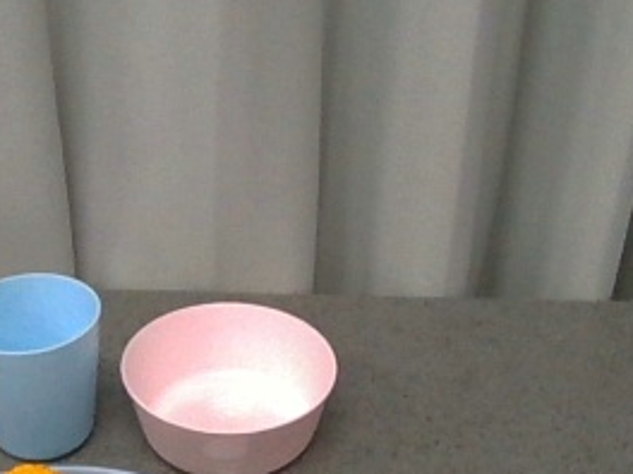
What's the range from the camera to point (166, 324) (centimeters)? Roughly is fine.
56 cm.
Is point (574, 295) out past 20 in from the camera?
yes
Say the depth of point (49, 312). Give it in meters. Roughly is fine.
The depth is 0.53 m.
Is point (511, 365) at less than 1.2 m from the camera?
yes
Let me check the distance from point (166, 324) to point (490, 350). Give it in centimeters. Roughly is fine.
About 21 cm apart.
